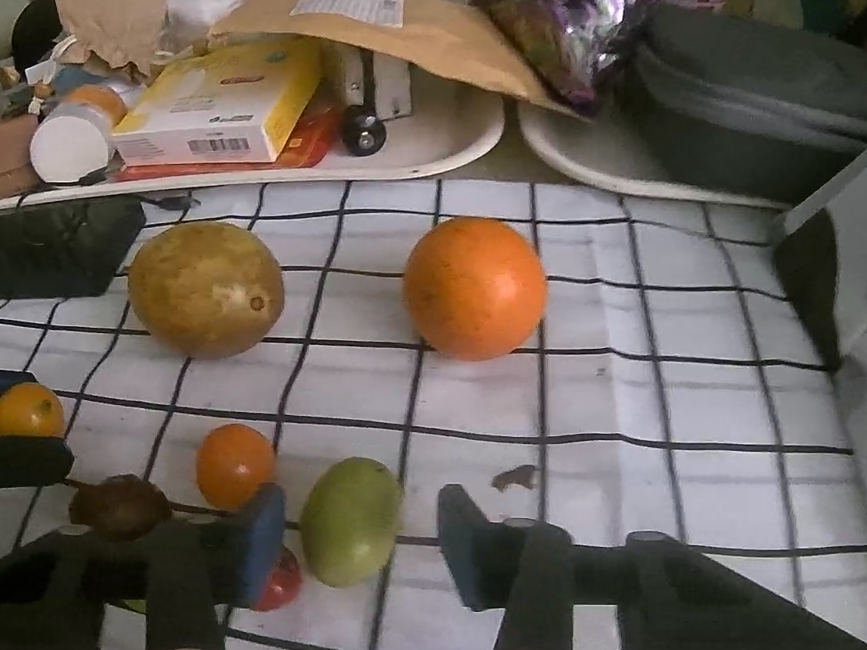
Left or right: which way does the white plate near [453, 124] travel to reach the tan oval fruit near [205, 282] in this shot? left
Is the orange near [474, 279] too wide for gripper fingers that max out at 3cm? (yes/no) yes
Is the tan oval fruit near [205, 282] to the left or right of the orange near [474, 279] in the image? left
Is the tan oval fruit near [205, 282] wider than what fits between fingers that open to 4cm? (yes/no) yes
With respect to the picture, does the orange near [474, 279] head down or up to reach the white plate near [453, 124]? up
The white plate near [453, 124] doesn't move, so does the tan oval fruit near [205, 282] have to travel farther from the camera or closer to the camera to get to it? farther
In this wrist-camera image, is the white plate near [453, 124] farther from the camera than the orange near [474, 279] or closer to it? farther
